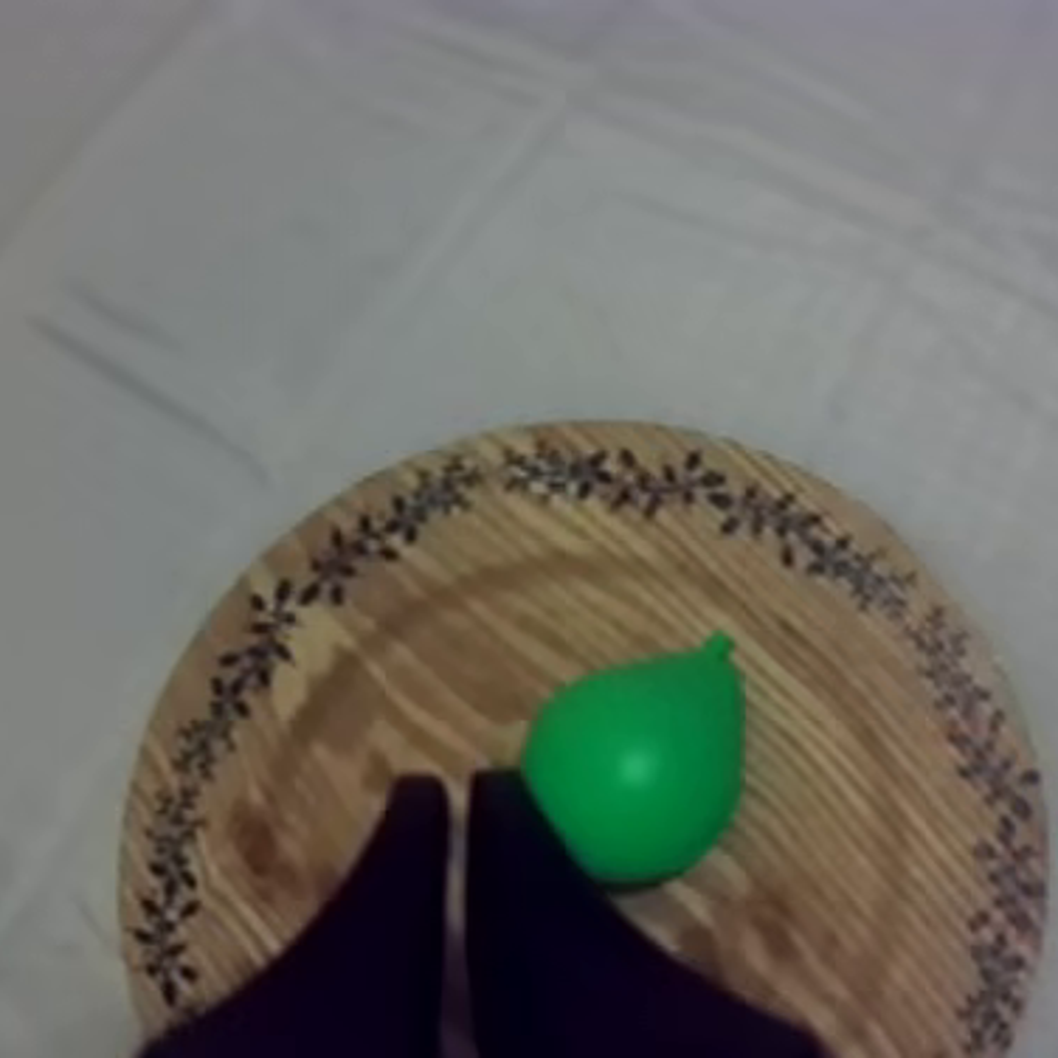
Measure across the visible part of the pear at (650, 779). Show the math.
Physical size ≈ 7.3 cm
Endpoints: (614, 668), (682, 877)
Size in the image = sqrt((682 - 614)^2 + (877 - 668)^2) = 220 px
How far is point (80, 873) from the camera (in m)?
0.415
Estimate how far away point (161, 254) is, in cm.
51.2
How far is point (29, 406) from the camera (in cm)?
50.2
